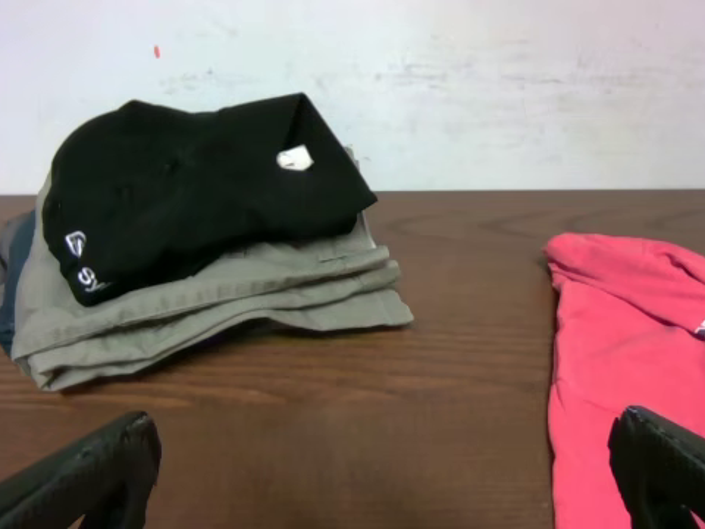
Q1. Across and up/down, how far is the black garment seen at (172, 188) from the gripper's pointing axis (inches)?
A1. Move 6 in to the left and 1 in down.

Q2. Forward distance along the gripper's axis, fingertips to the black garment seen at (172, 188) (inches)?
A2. Something like 10 in.

